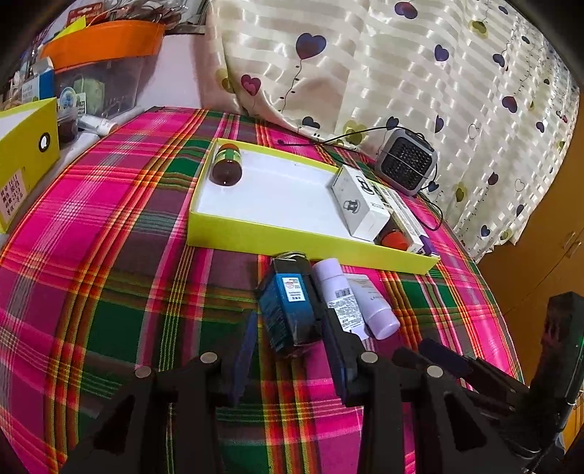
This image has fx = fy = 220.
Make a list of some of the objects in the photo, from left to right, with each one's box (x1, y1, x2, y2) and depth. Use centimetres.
yellow box: [187, 139, 439, 274], 15.3 cm
yellow-green shallow box: [187, 139, 439, 274], 24.0 cm
brown bottle: [210, 143, 242, 186], 21.1 cm
blue and black box: [258, 255, 326, 357], 11.8 cm
light purple tube: [312, 258, 369, 340], 16.0 cm
white box: [332, 165, 390, 241], 22.1 cm
light purple tube: [345, 274, 400, 340], 15.5 cm
white box: [369, 181, 424, 254], 26.2 cm
small gray heater: [375, 129, 437, 196], 40.4 cm
white box: [386, 188, 438, 256], 23.0 cm

